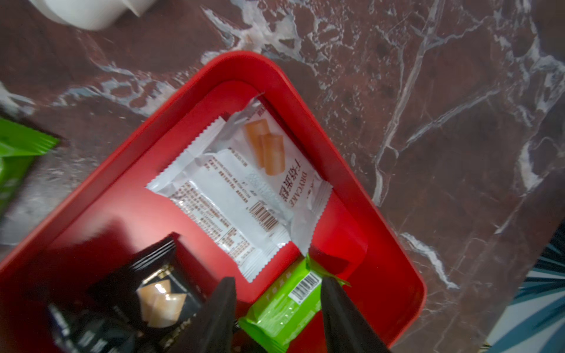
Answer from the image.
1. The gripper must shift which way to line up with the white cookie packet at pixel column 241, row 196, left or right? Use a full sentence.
To bring the tool in line with the white cookie packet at pixel column 241, row 196, nudge it left.
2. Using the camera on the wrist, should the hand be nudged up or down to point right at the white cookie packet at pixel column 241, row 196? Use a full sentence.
To aim directly at the white cookie packet at pixel column 241, row 196, the end effector must shift, in its own camera frame, up.
